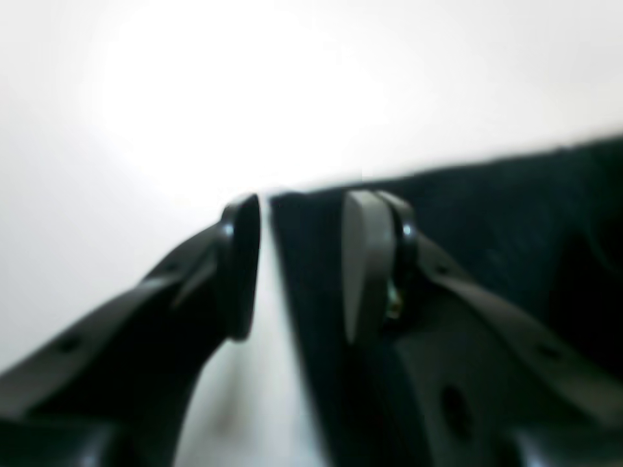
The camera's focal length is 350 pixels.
Input: Depth to the surface at (x=350, y=141), please.
[A] 0.36 m
[B] 0.17 m
Output: B
Input: Determine the distance from the surface at (x=385, y=156) to the surface at (x=350, y=141).
Output: 0.02 m.
Input: How much further from the camera does the surface at (x=511, y=35) appear to be than the surface at (x=331, y=120)?
[A] 0.08 m
[B] 0.04 m
Output: B
Input: Camera distance of the surface at (x=82, y=302)?
[A] 0.37 m
[B] 0.62 m
[C] 0.13 m
[D] 0.22 m
Output: C
Input: Which is the far one, the surface at (x=276, y=373) or the surface at (x=385, y=156)?
[A] the surface at (x=276, y=373)
[B] the surface at (x=385, y=156)
Output: B
Input: How far away from the viewer does the surface at (x=416, y=96) sit?
[A] 0.18 m
[B] 0.11 m
Output: A
Input: What distance is there between the surface at (x=276, y=373) and the surface at (x=331, y=120)?
[A] 0.12 m
[B] 0.22 m
Output: A
Input: Please compute the straight-line distance between the surface at (x=416, y=96) and the surface at (x=82, y=302).
[A] 0.36 m
[B] 0.09 m
[C] 0.18 m
Output: C
